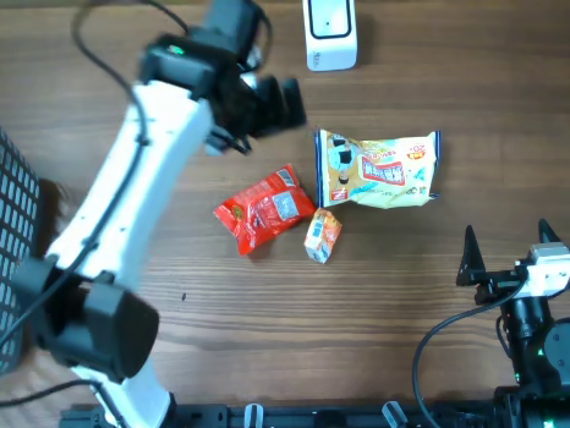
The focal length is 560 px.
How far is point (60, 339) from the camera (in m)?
0.473
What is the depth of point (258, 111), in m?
0.655
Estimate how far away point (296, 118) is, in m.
0.676
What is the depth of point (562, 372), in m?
0.579
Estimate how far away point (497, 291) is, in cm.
68.2
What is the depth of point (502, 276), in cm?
68.6
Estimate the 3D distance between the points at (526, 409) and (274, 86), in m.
0.475
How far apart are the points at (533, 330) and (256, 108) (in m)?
0.426
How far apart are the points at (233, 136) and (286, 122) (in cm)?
6.7
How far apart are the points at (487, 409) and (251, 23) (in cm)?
55.8
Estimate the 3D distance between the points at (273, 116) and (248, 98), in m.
0.048
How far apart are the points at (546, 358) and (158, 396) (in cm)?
43.9
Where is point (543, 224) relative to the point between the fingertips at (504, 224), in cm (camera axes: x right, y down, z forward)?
4.8, 0.0, -1.1
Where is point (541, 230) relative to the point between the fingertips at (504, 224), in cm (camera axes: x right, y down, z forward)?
4.9, 0.8, -0.1
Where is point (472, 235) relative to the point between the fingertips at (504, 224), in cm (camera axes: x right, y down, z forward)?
-4.9, 1.4, -2.0
